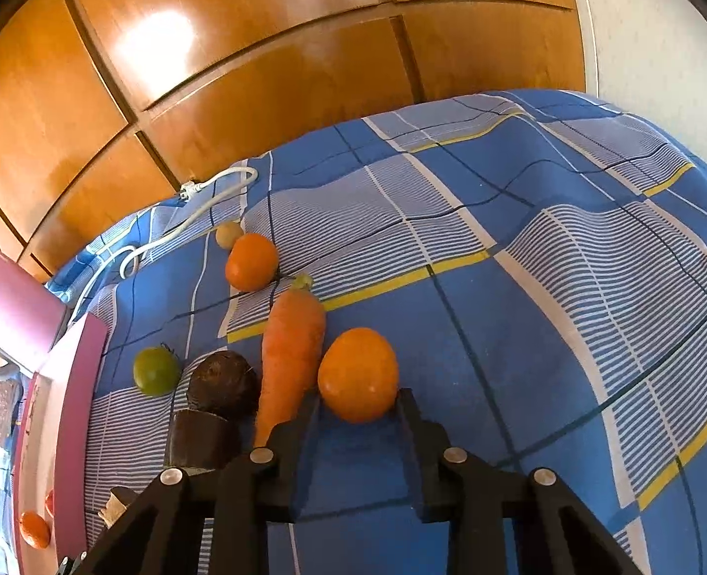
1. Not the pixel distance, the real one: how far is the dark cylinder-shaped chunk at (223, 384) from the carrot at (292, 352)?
approx. 1.6 inches
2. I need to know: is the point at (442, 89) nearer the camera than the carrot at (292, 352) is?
no
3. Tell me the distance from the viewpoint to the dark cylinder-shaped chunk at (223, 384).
approx. 5.2 inches
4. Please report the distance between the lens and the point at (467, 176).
approx. 8.6 inches
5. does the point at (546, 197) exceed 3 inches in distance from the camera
yes
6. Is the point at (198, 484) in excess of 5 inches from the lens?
no
